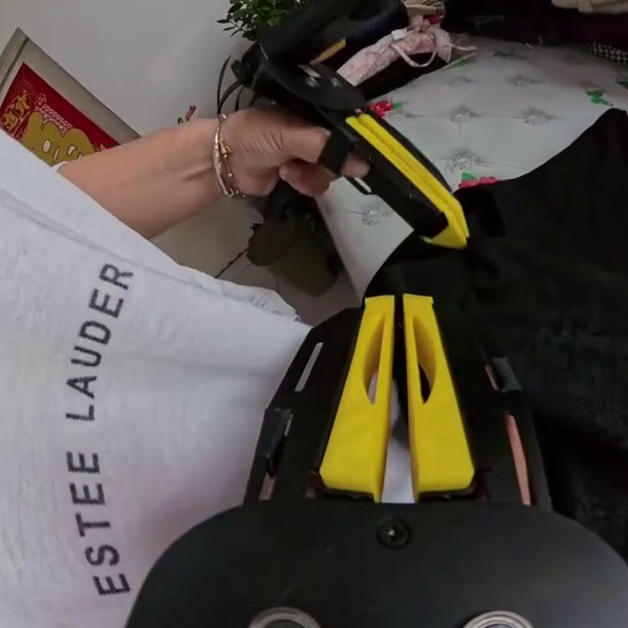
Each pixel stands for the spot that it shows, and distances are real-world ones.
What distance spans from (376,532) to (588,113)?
50.1cm

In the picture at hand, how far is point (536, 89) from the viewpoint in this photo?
284 millimetres

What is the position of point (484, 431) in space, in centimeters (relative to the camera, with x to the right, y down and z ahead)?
(4.0, 2.9, 6.0)

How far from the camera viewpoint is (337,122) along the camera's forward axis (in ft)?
0.505

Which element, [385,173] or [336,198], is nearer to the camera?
[385,173]

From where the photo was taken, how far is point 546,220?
21.1 cm

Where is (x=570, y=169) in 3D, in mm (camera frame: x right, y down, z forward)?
(264, -156, 208)

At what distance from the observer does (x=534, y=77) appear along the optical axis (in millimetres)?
295

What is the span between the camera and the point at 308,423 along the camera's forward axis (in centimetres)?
7.4

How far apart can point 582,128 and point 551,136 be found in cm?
5.0

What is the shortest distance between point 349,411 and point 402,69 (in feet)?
2.062

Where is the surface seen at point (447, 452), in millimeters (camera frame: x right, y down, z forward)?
(29, 33, 59)

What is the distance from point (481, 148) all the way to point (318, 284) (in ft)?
3.667

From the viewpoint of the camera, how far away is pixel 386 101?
0.464 meters

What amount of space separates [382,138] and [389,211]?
0.181 metres

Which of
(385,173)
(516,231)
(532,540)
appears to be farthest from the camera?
(516,231)

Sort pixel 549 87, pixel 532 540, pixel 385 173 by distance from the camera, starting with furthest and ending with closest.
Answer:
pixel 549 87 > pixel 385 173 > pixel 532 540

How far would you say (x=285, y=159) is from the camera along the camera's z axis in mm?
186

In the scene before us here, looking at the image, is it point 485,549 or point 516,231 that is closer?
point 485,549

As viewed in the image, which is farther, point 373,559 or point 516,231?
point 516,231

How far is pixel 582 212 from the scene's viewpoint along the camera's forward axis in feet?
0.631

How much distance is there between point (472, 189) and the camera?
0.832 ft

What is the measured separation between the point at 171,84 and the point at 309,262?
3.324ft
